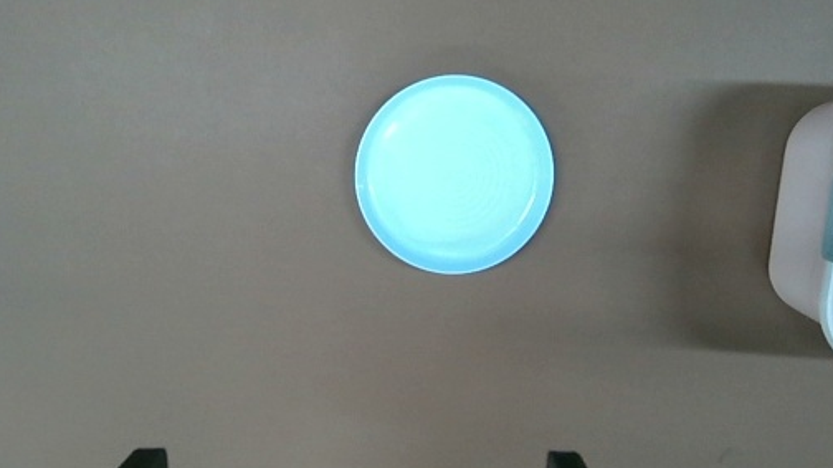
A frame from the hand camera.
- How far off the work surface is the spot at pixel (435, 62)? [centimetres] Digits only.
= 0.0
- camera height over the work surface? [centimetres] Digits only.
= 62.4
